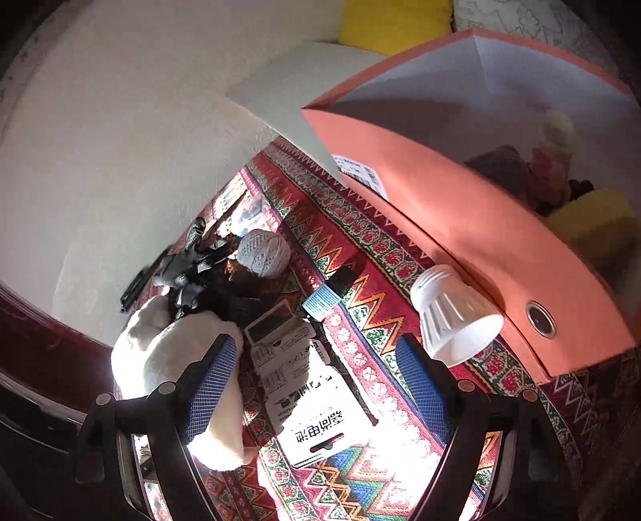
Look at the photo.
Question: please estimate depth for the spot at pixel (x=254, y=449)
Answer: Roughly 20.1 cm from the viewpoint.

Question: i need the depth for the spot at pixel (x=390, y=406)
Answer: Roughly 17.2 cm.

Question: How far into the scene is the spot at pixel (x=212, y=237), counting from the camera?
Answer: Depth: 47.7 cm.

